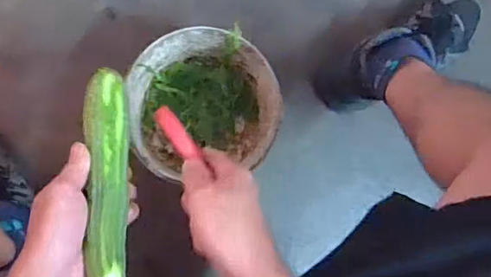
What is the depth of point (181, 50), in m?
0.658
